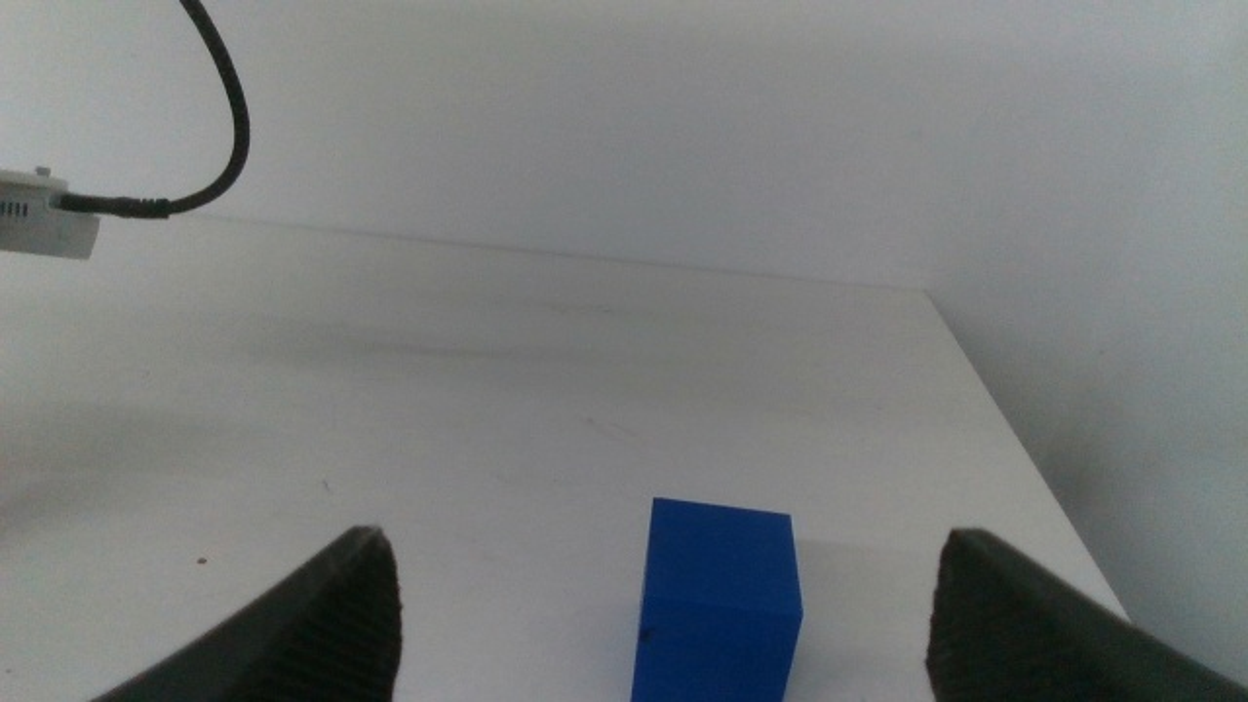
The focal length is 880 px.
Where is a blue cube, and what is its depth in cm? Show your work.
Position in the image: (722, 597)
Edges: (641, 599), (802, 617)
Apparent span = √((802 − 641)² + (617 − 599)²) = 162 px
Physical span ≈ 4.8 cm
Distance from the camera = focal length × physical span ÷ apparent span = 880 × 4.8 ÷ 162 = 26.1 cm
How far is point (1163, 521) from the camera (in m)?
0.570
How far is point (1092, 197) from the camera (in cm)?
61.6
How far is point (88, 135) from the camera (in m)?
0.633
